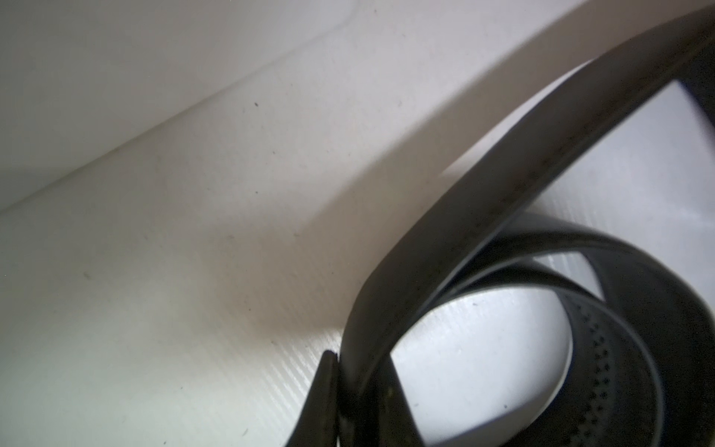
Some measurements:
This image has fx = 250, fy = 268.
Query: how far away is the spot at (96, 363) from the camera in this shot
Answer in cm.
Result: About 11.0 centimeters from the camera.
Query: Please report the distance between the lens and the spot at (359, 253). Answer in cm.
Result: The camera is 9.9 centimeters from the spot at (359, 253).
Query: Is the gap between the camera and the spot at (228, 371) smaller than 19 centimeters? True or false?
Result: true
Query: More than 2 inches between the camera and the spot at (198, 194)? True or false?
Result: true
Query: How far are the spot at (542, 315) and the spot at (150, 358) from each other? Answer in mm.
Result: Around 169 millimeters.
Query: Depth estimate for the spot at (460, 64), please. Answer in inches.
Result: About 3.3 inches from the camera.
